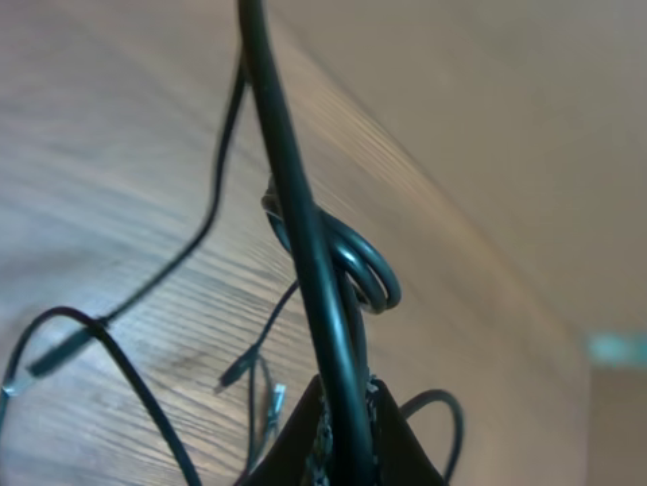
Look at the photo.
Operator: Tell me how far it is between the spot at pixel x=391, y=131 and the spot at pixel x=103, y=246. Use cm. Tell me briefly.
Robot: roughly 37.3 cm
Operator: How far does the camera sit from the spot at pixel x=391, y=131 in cm? Tell me briefly.
Robot: Looks like 56.8 cm.
Operator: Distance of the spot at pixel x=167, y=257 from the lens in cm? Answer in a sentence.
Robot: I'd estimate 36.4 cm.
Operator: Answer this for the image: the spot at pixel x=55, y=54 closer to the camera than the spot at pixel x=448, y=461?
Robot: Yes
Operator: How far is the spot at pixel x=22, y=386 from the spot at pixel x=448, y=461 in cm? Tell me briefly.
Robot: Approximately 46.8 cm.
Operator: How far is the spot at pixel x=477, y=134 from me, looking through this camera in cm? Tell me briefly.
Robot: 52.7 cm.
Operator: Can you tell how far the spot at pixel x=22, y=386 is from the camera in cm? Tell me briefly.
Robot: Looks like 29.2 cm.
